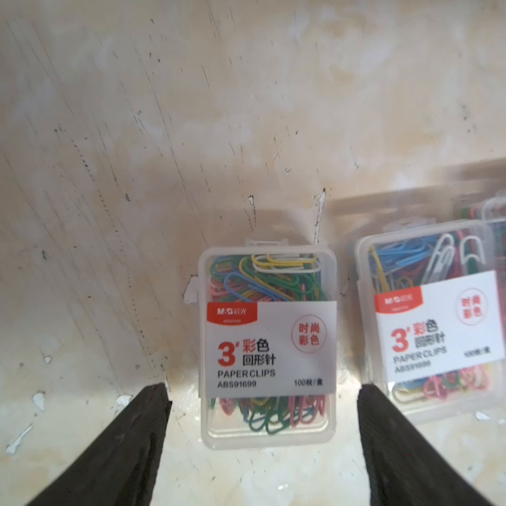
The gap from the gripper tips to the end case at (x=275, y=339) is around 2cm.
